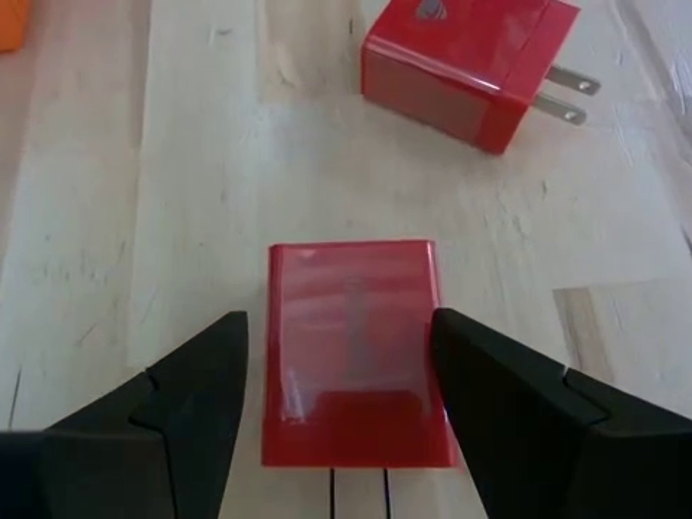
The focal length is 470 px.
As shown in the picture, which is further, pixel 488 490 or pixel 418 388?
pixel 418 388

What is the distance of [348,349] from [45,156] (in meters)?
0.135

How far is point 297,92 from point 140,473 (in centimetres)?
15.0

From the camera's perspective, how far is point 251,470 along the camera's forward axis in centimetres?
12.9

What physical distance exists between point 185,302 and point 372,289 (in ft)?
0.200

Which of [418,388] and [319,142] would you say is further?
[319,142]

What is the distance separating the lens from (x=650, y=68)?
0.176m

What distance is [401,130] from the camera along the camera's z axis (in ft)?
0.552

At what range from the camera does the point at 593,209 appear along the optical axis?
0.157 m

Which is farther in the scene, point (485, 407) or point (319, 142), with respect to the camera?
point (319, 142)

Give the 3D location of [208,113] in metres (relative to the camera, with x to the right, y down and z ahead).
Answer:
(-0.052, -0.055, 0.171)

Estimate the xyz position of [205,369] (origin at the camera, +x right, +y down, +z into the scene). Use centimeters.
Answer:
(-2.3, 1.8, 7.5)

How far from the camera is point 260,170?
0.533 feet

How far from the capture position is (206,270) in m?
0.149

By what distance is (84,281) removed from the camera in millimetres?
148

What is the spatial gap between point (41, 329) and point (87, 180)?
0.178 ft

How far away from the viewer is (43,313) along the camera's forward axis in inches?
5.67
